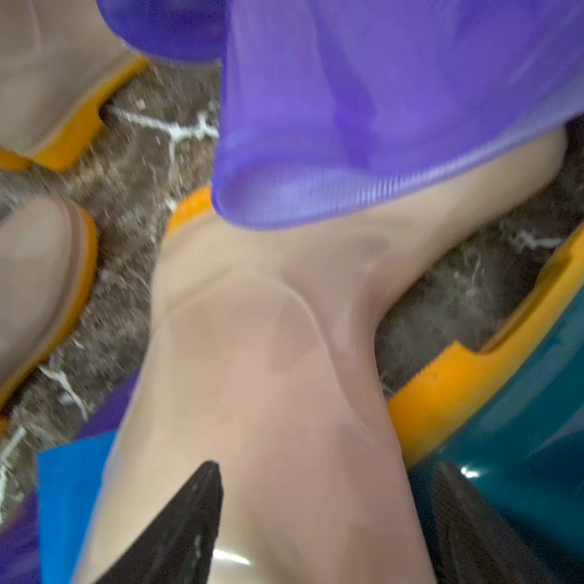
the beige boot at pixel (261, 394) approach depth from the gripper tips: 36 millimetres.
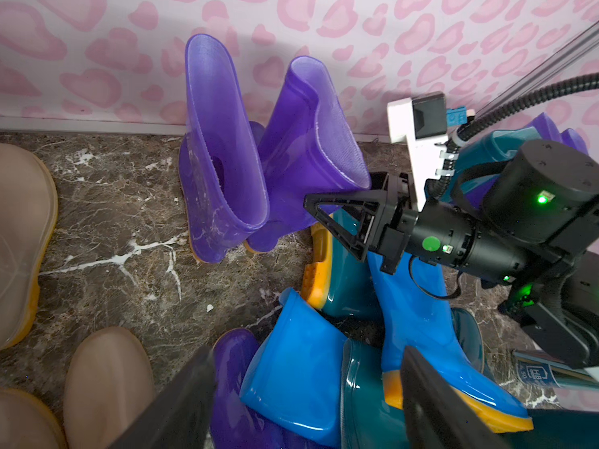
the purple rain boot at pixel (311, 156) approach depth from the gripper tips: 189 millimetres.
